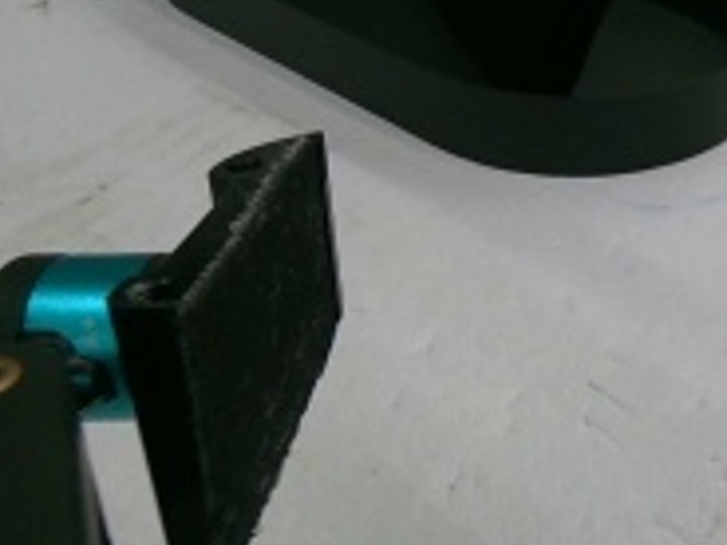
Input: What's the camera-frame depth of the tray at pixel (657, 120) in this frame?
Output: 25.1 centimetres.
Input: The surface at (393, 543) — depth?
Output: 18.5 centimetres.
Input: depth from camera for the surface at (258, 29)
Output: 33.3 centimetres.
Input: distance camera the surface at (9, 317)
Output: 9.2 centimetres.
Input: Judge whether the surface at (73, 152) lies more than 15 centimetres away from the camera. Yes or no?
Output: Yes.
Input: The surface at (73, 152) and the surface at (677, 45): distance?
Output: 22.1 centimetres.
